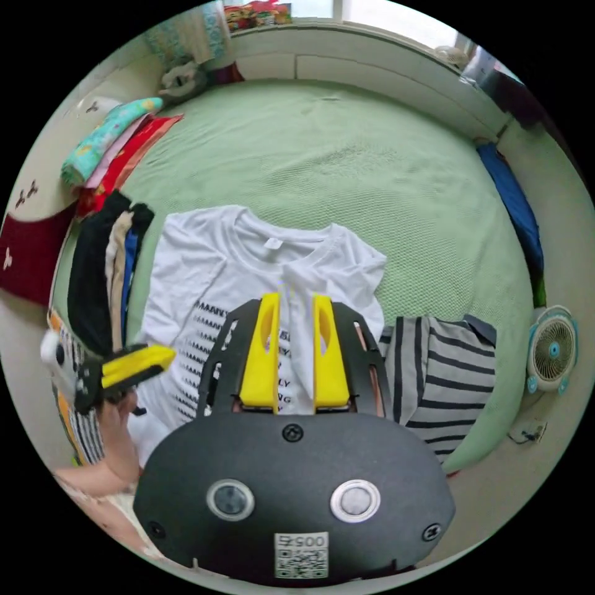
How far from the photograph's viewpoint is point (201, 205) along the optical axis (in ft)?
1.014

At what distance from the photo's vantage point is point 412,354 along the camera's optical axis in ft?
0.703

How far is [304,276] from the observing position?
0.282 m

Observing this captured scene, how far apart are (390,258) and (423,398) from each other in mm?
237

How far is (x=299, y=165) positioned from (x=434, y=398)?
1.678ft

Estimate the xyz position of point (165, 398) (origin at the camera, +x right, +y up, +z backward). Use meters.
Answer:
(-0.278, -0.200, -0.259)

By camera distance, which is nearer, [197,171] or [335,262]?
[335,262]

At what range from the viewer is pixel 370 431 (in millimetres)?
43

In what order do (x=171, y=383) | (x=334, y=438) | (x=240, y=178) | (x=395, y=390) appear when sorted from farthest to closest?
(x=240, y=178), (x=171, y=383), (x=395, y=390), (x=334, y=438)

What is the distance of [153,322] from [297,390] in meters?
0.309

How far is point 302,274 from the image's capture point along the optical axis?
283 mm

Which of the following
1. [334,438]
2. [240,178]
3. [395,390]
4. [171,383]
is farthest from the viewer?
[240,178]

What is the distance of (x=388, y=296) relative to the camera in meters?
0.271

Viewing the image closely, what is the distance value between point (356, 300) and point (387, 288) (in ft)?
0.202

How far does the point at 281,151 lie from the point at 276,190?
0.148 meters

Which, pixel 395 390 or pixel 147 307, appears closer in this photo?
pixel 395 390

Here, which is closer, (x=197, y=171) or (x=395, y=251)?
(x=395, y=251)

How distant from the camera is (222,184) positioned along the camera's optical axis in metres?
0.317

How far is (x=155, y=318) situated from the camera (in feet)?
0.900

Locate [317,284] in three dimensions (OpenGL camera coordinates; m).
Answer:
(0.028, 0.027, -0.278)

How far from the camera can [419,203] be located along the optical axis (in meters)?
0.308

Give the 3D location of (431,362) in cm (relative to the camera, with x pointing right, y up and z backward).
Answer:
(19.1, -8.8, -19.9)

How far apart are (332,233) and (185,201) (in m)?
0.345
